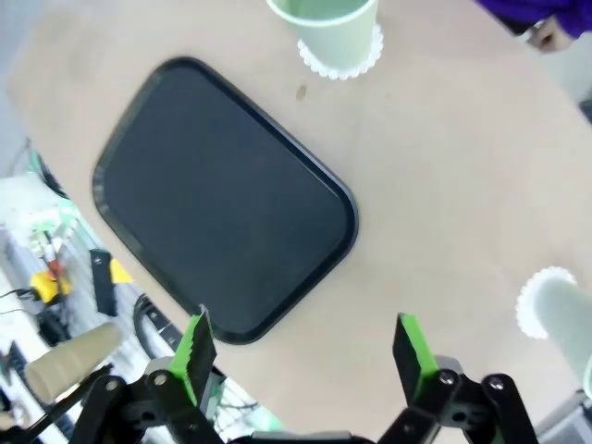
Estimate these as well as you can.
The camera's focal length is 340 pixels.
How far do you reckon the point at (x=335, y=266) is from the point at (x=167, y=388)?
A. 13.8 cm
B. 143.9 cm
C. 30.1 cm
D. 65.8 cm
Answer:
C. 30.1 cm
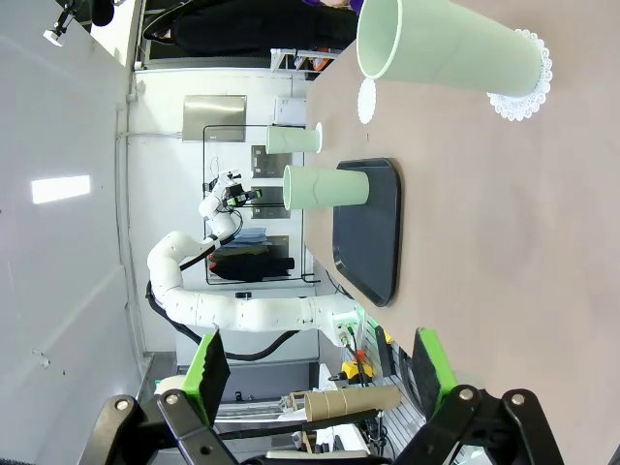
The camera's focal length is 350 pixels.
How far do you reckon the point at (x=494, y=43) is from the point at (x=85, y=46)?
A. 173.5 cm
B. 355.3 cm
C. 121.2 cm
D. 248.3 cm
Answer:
B. 355.3 cm
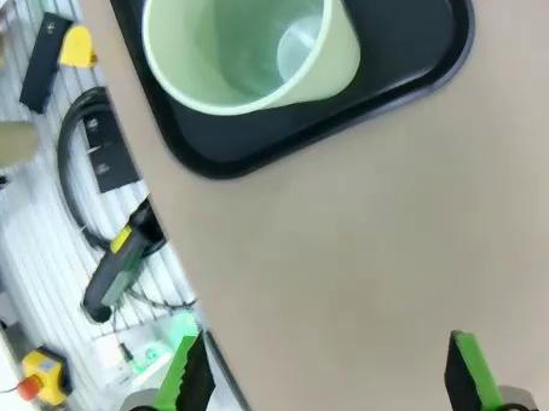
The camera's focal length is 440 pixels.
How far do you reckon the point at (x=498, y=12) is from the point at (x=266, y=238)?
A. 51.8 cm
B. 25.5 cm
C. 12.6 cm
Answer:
B. 25.5 cm
